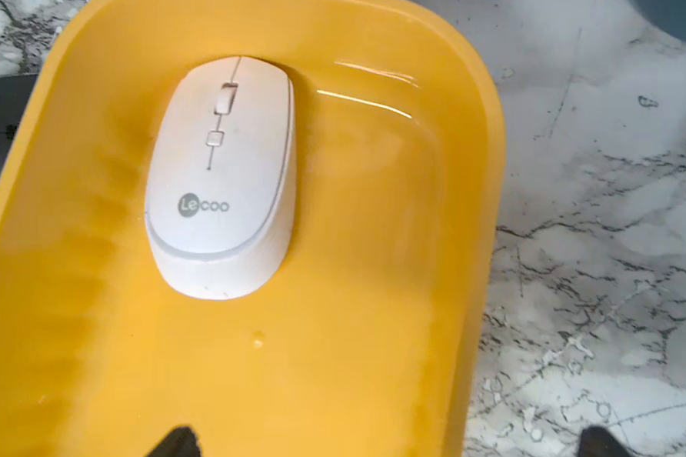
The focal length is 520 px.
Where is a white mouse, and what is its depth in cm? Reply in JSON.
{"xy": [224, 170], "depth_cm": 20.9}
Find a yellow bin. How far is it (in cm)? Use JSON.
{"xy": [316, 378], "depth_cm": 21.7}
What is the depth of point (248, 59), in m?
0.22
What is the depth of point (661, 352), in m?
0.21
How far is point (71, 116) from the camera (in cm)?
19.3
